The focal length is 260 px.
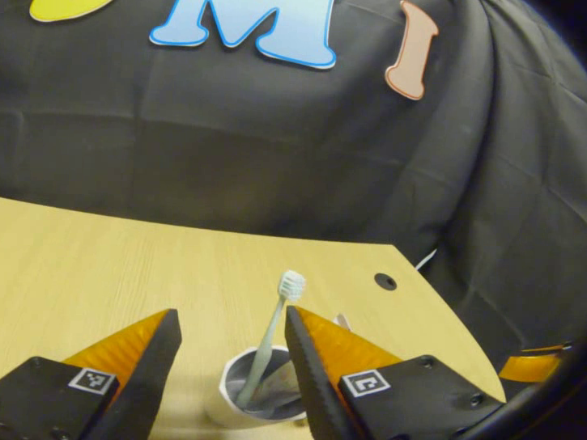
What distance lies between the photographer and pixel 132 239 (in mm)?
381

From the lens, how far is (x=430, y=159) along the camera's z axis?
0.70 metres

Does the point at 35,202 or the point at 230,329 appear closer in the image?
the point at 230,329

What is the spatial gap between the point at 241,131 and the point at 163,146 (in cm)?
17.8

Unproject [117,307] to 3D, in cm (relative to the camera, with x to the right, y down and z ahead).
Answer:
(-21.5, 13.4, 25.7)

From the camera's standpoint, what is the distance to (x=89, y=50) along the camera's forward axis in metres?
0.30

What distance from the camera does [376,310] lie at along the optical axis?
0.42m

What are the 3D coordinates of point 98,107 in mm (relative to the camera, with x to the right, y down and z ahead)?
(-401, -273, 385)

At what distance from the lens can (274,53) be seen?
450 mm

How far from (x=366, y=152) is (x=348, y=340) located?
0.60 metres

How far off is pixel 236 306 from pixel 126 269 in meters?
0.18

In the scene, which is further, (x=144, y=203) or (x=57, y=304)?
(x=144, y=203)

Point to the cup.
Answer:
(261,395)

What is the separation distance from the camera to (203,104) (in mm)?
470

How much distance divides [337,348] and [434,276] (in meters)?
0.87

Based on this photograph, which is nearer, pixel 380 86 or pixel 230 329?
pixel 230 329

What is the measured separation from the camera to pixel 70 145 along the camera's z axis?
1.296 feet

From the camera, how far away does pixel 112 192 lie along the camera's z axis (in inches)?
19.22
